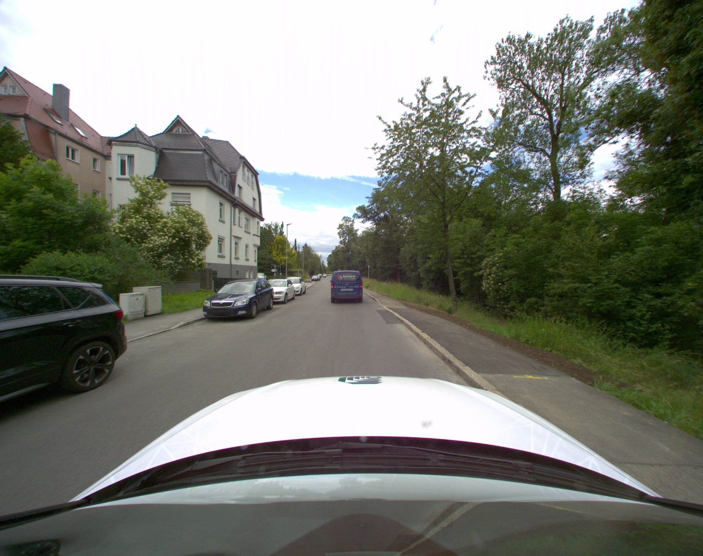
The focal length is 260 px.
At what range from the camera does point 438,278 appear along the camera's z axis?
28.4 meters

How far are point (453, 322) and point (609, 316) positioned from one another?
776 centimetres

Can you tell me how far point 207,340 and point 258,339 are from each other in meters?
1.24

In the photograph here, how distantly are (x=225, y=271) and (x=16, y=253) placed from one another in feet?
53.2

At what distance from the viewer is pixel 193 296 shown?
14.8 meters

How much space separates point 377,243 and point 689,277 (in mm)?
41490

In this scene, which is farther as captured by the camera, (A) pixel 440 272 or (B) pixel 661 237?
(A) pixel 440 272

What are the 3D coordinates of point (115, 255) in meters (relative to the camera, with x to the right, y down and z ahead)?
(-10.16, -0.88, 11.09)

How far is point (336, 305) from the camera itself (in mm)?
13872

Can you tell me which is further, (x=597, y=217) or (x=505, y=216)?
(x=505, y=216)

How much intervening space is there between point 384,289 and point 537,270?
11744 mm

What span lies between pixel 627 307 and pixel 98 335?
54.7 ft

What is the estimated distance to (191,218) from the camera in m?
17.8

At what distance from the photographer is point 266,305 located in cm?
1192

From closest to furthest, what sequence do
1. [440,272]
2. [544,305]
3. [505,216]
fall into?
[544,305]
[505,216]
[440,272]

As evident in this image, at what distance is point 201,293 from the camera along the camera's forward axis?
51.9 ft

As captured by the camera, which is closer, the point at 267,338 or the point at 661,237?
the point at 267,338

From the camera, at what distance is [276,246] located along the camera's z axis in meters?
52.4

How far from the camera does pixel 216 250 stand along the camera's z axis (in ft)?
79.3

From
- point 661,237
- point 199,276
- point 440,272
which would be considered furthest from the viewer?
point 440,272

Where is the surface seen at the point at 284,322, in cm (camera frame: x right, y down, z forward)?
(-243, 154, 895)

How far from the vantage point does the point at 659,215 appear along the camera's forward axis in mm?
5933

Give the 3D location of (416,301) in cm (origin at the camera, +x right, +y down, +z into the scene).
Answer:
(400, 164, 1752)
